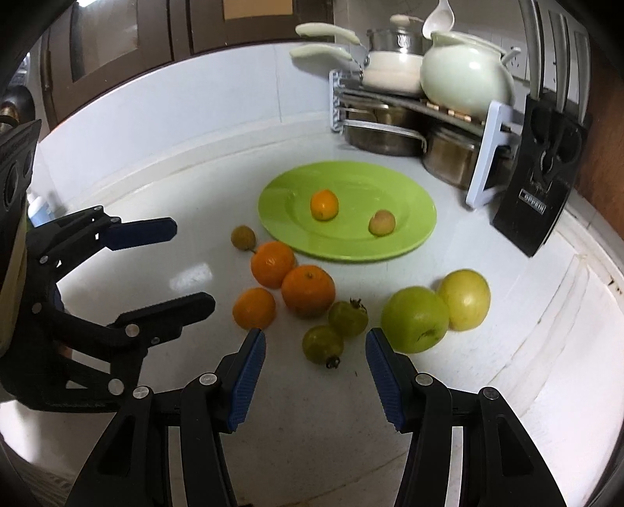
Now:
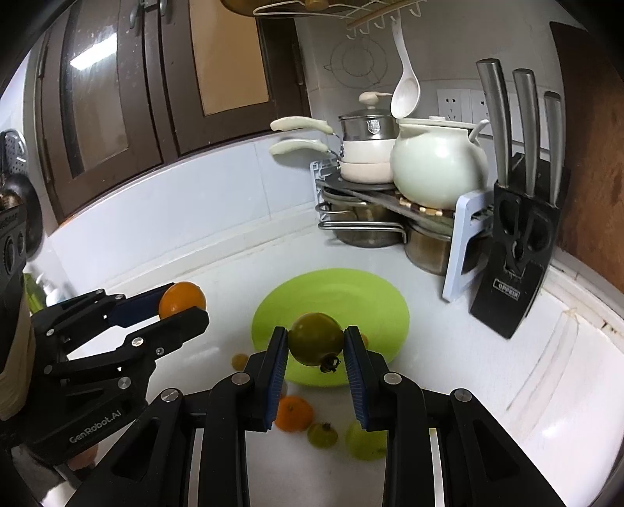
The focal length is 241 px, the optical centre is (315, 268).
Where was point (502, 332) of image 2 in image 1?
[524, 249]
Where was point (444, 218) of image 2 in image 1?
[472, 124]
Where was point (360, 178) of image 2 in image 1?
[383, 87]
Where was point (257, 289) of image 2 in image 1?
[263, 178]
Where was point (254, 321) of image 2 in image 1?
[260, 202]
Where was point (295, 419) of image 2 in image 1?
[315, 291]
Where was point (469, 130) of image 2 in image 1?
[501, 54]
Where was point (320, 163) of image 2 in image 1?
[340, 73]
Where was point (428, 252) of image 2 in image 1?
[449, 162]
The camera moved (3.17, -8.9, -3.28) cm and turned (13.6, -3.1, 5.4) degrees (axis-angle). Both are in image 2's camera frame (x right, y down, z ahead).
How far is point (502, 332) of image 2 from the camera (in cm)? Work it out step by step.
Match in image 1: (524, 249)
Lens distortion: too large to triangulate
Estimated depth ~ 25.3 cm
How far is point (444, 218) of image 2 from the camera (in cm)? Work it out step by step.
Match in image 1: (472, 124)
Lens distortion: too large to triangulate
Estimated depth ~ 29.2 cm
